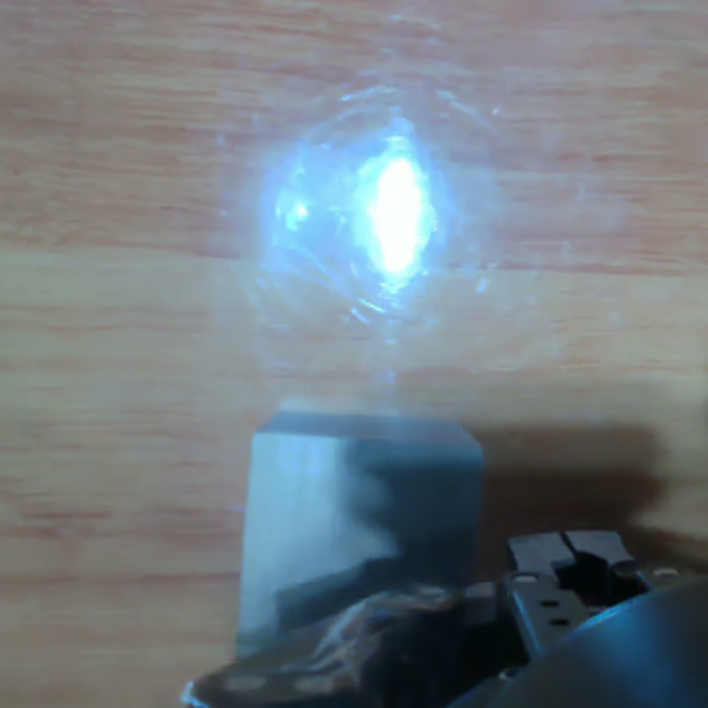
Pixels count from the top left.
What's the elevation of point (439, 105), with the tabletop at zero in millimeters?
0
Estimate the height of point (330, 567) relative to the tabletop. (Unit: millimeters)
59
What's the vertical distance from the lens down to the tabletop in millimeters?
276
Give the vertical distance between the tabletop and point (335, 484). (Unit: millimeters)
58
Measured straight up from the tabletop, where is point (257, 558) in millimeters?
58
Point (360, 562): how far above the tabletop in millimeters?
59
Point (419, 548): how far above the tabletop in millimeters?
61
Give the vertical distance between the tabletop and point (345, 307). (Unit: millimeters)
0
